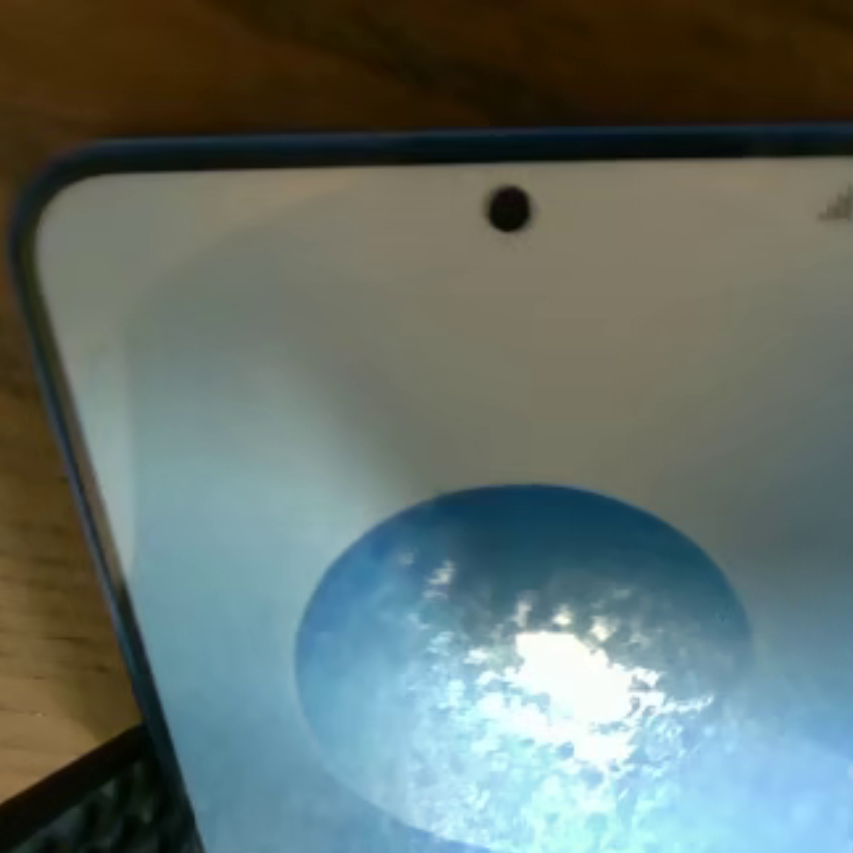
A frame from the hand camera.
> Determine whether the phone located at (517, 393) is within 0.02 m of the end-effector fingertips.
No
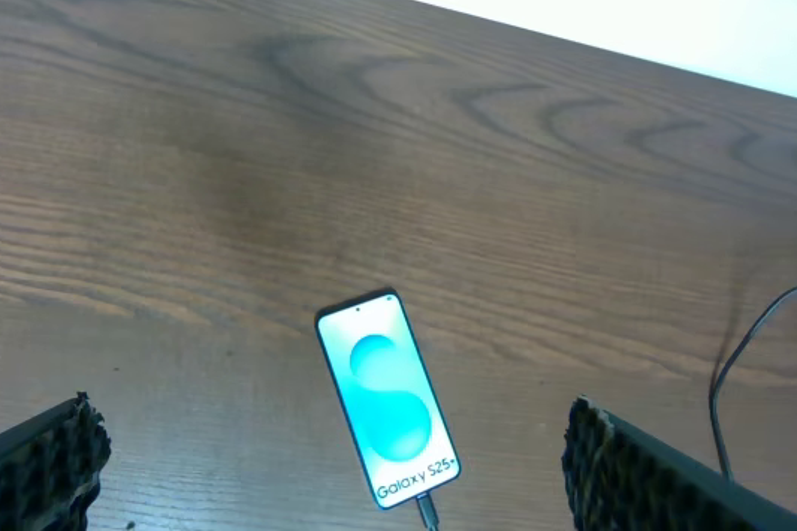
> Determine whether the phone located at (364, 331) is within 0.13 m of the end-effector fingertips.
No
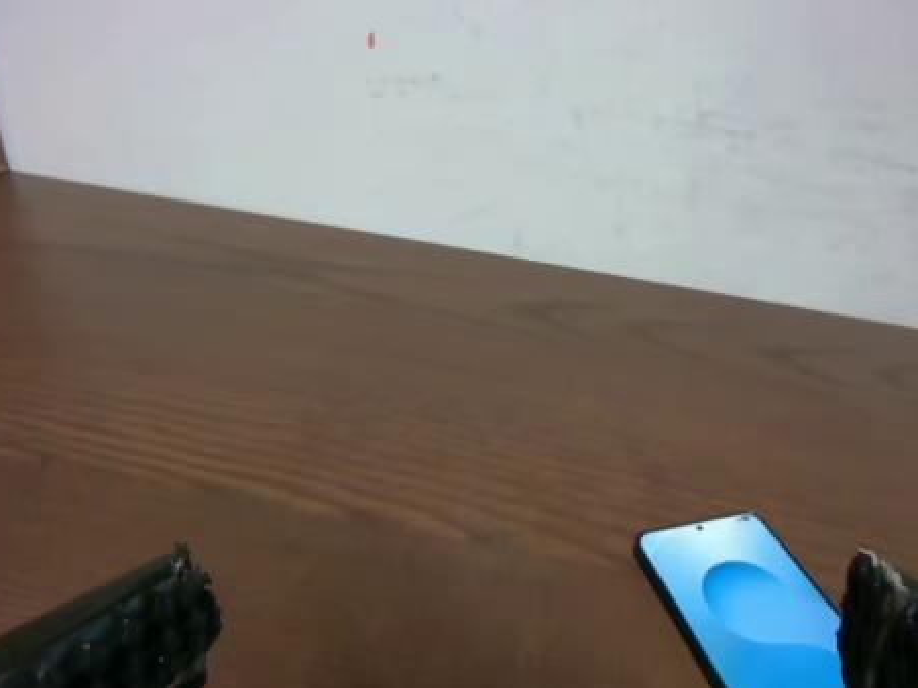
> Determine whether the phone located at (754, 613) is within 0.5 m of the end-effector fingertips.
Yes
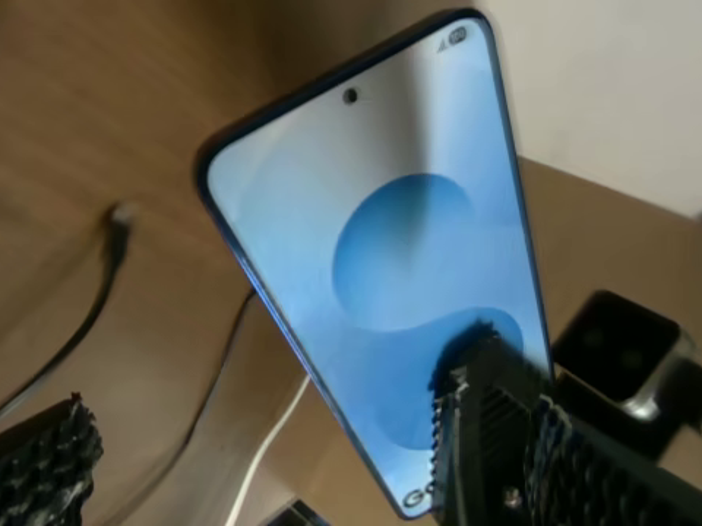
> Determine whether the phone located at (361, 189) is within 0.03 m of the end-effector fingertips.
No
